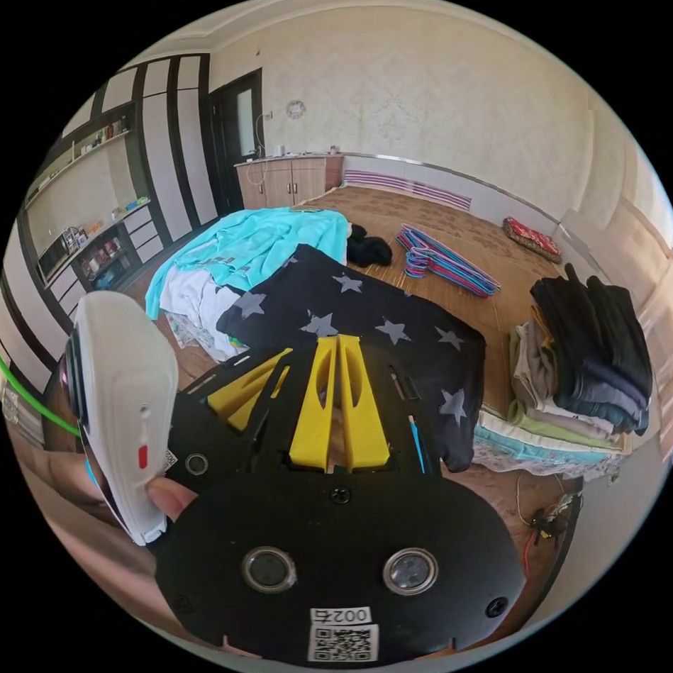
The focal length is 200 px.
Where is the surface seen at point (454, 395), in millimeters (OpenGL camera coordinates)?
(248, -123, -364)

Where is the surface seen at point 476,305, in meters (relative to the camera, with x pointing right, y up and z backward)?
(0.518, 0.118, -0.621)

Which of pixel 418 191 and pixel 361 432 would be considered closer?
pixel 361 432

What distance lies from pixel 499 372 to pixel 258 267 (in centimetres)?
76.6

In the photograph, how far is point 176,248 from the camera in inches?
86.38

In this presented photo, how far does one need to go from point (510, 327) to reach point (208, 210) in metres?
4.024

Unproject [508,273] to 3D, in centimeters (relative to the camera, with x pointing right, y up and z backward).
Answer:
(96.5, 36.1, -83.0)

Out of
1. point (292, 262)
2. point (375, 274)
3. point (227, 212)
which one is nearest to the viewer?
point (292, 262)

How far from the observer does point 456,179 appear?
1.446 metres

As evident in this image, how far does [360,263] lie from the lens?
0.715 metres

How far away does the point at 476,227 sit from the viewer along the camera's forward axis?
131.0 cm

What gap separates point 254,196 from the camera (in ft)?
6.631

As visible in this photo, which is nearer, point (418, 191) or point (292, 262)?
point (292, 262)

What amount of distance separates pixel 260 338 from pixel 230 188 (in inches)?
136.04

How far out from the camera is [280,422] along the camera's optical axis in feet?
0.221

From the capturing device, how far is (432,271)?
73.2 cm

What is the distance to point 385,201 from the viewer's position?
1.510 metres

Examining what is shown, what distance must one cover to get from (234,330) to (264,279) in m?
0.181

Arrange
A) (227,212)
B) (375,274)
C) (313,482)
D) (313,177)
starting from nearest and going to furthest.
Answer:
1. (313,482)
2. (375,274)
3. (313,177)
4. (227,212)

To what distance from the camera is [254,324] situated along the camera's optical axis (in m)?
0.432

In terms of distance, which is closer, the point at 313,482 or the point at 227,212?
the point at 313,482

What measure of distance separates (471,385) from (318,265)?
0.517 metres

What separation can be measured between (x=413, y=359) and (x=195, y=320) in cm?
65.7
